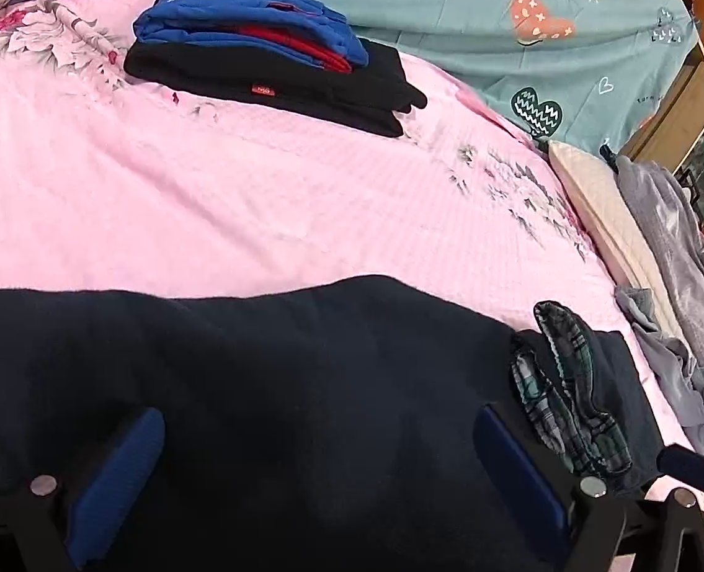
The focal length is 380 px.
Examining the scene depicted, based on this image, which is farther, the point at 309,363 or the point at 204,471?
the point at 309,363

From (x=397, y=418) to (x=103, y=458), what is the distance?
0.110 m

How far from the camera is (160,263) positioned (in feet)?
0.541

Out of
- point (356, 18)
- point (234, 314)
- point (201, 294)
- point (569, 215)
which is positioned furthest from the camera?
point (569, 215)

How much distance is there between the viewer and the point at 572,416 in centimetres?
17.7

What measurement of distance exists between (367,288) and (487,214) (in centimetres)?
25.9

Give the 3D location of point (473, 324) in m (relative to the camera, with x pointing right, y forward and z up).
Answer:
(0.070, 0.211, -0.022)

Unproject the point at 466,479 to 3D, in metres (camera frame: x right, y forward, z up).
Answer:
(0.050, 0.142, -0.081)

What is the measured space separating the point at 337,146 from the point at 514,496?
0.297 m

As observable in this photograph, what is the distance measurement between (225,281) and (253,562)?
12.6cm

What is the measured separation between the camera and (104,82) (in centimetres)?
22.4

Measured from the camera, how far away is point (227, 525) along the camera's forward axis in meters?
0.096

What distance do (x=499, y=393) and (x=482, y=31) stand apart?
62.6 centimetres

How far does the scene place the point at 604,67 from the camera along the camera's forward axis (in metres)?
0.632

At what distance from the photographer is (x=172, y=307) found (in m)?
0.126

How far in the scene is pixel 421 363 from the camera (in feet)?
0.573

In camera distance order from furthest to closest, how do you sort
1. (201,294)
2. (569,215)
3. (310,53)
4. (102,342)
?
(569,215), (310,53), (201,294), (102,342)

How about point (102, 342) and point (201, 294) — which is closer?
point (102, 342)

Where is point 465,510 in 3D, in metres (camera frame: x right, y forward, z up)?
(0.049, 0.133, -0.092)

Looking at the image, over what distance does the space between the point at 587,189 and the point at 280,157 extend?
2.097 feet

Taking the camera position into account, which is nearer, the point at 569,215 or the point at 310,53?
the point at 310,53

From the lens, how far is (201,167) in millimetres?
220

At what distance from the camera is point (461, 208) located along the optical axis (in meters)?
0.360
